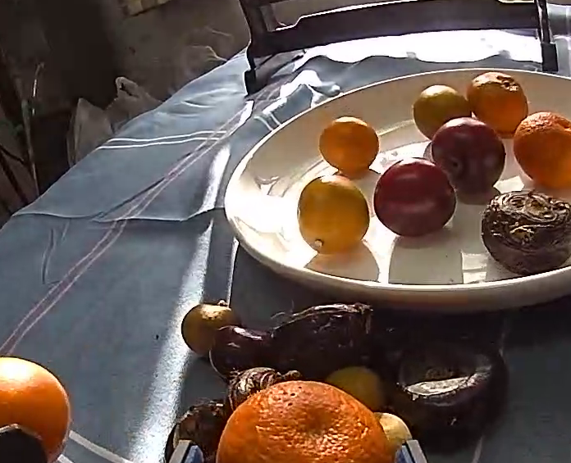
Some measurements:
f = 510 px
camera range to the spot at (50, 265) (inches): 14.4
the spot at (541, 456) camera depth (inches): 5.4
farther from camera (the spot at (333, 401) vs the spot at (425, 54)): spot at (425, 54)
the spot at (241, 306) camera distance (inches): 9.7
farther object (the spot at (440, 241) | the spot at (345, 458)): spot at (440, 241)
